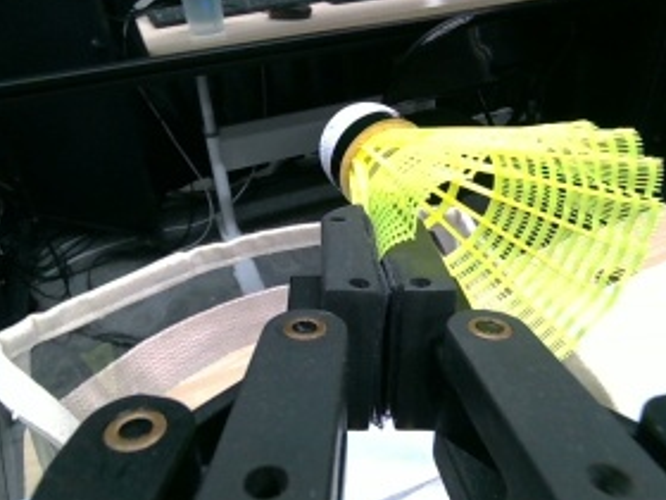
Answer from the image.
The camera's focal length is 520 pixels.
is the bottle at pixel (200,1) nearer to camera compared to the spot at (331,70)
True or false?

true

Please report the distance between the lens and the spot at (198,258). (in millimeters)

212

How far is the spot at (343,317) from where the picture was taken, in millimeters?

84

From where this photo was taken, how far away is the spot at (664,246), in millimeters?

547

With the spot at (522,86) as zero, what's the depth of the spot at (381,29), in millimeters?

-235

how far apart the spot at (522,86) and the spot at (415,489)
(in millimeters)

1153

